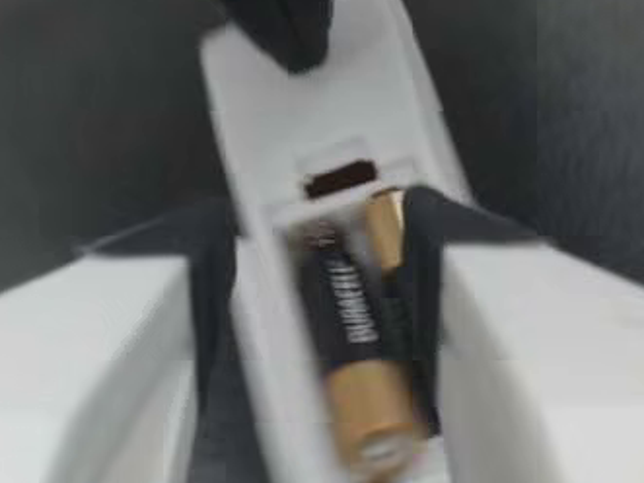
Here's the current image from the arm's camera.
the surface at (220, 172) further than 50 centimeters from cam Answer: no
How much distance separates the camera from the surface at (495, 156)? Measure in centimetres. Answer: 26.5
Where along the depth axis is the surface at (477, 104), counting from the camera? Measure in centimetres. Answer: 27.1
